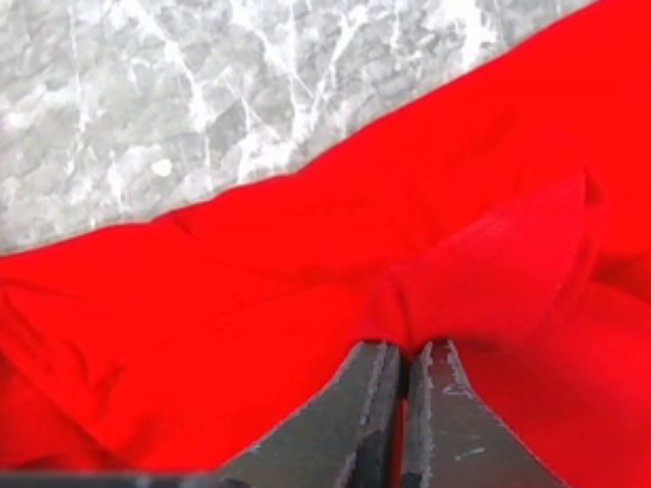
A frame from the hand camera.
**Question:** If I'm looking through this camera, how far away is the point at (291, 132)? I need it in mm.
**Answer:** 351 millimetres

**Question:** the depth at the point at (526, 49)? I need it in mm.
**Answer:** 346 millimetres

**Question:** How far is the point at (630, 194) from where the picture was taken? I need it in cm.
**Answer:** 33.9 centimetres

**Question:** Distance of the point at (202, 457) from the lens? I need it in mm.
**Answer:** 323 millimetres

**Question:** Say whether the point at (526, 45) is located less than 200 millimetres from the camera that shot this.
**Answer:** No

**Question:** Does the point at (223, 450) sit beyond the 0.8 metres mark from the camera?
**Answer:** No

